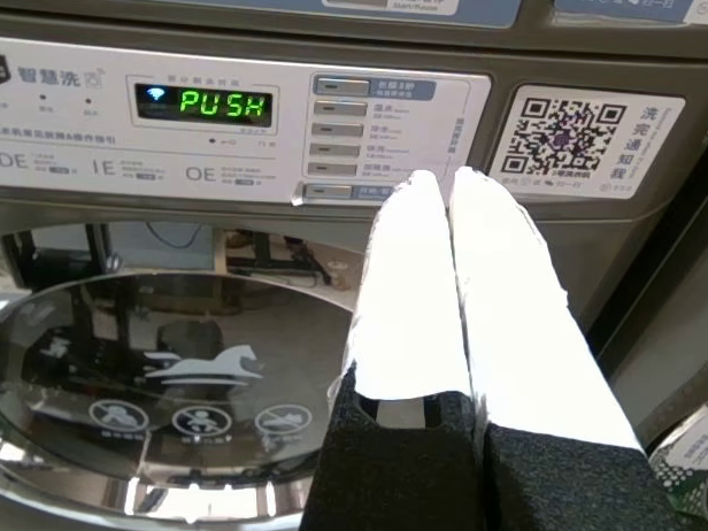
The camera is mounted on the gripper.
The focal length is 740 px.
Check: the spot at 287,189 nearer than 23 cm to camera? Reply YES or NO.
NO.

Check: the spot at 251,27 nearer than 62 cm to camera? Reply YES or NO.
YES.

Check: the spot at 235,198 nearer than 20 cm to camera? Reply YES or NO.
NO.

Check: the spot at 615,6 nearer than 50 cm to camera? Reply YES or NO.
YES.

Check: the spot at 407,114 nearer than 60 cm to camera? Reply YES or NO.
YES.

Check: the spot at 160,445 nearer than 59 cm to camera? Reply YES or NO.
NO.

